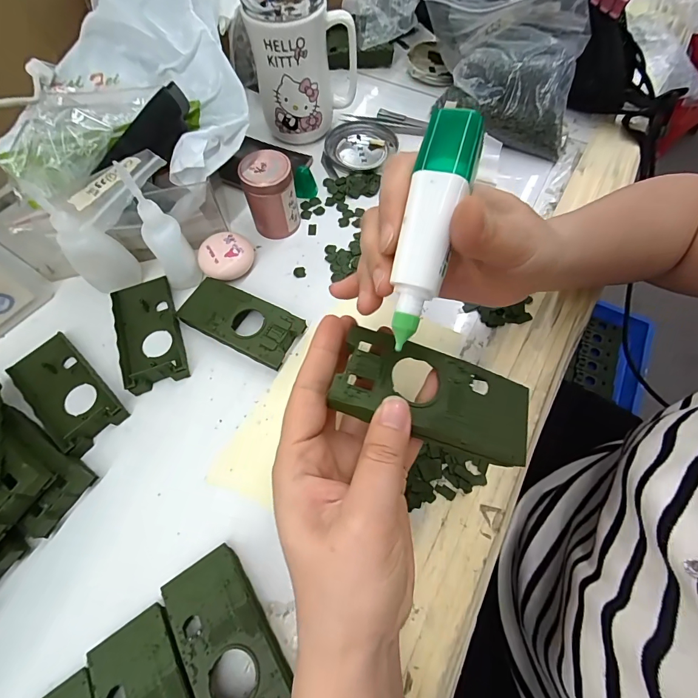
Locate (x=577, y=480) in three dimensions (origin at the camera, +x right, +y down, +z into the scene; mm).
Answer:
(224, 129, 363)

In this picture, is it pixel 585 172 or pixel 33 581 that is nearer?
pixel 33 581

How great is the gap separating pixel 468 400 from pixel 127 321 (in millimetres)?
295

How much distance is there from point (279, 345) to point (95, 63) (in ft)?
0.982

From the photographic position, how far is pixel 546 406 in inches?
11.35

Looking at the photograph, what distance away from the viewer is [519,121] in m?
0.384

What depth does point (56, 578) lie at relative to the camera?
246 millimetres

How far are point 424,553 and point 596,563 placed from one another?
4.29 inches

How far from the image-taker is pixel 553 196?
0.382 m

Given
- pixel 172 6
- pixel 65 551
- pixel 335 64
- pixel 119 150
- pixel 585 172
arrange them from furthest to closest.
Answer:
1. pixel 335 64
2. pixel 585 172
3. pixel 172 6
4. pixel 119 150
5. pixel 65 551

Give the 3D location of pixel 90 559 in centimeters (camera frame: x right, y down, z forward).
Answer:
(-17.3, 14.1, 24.8)

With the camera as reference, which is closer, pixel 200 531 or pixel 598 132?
pixel 200 531

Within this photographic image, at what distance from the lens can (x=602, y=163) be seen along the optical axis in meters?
0.389

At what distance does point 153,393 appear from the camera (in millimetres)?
299

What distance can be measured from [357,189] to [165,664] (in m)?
0.403

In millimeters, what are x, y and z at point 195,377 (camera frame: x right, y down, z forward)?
(-126, 24, 304)

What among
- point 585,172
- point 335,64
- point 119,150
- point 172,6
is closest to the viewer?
point 119,150

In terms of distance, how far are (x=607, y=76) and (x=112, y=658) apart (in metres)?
0.681

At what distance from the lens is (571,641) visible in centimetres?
22.1

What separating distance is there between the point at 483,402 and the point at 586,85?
1.463 feet

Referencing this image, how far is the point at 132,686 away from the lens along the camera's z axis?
20.9cm

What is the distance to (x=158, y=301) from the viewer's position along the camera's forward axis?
1.089ft

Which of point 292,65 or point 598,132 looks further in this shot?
point 598,132
